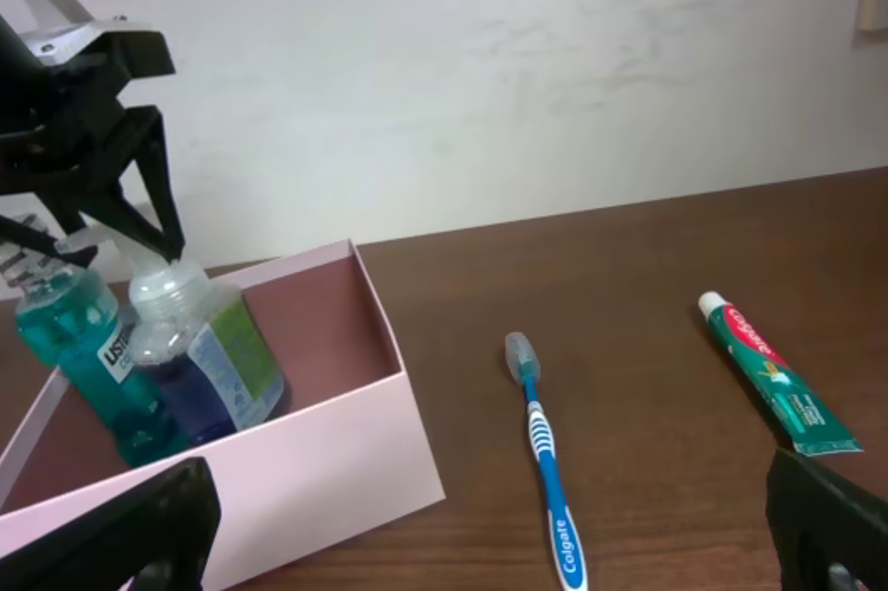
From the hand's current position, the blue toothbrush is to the right.
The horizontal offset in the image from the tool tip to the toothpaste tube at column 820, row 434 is 178 millimeters right.
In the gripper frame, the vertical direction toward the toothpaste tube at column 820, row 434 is down.
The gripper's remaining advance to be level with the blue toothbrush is 239 millimeters.
